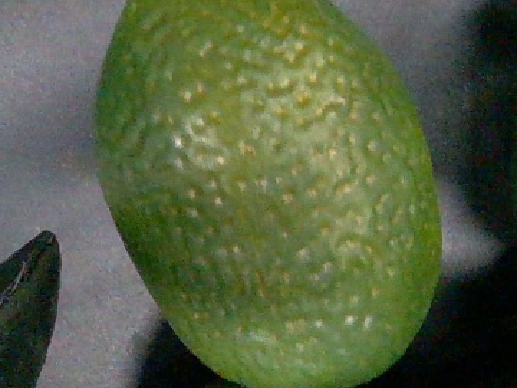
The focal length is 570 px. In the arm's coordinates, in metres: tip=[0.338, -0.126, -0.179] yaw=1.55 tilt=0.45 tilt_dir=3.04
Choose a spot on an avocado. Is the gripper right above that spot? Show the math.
Avocado: pixel (270, 167)
Spot straight below the gripper: (292, 257)
Error right in the image ≈ -0.006 m
Error up in the image ≈ 0.019 m
Image right, in the arm's axes = (cos(yaw), sin(yaw)) = (cos(1.55), sin(1.55)) = (0.021, 1.000)
Image up, in the arm's axes = (-sin(yaw), cos(yaw)) = (-1.000, 0.021)
Move = error right × image right + error up × image up = -0.006 × (0.021, 1.000) + 0.019 × (-1.000, 0.021) = (-0.019, -0.006) m
Target = tip + move = (0.338, -0.126) + (-0.019, -0.006) = (0.319, -0.132) m
Length of the move = √((-0.019)² + (-0.006)²) = 0.01992 m
Lined up (within 0.02 m)? 0.01992 < 0.02, so yes
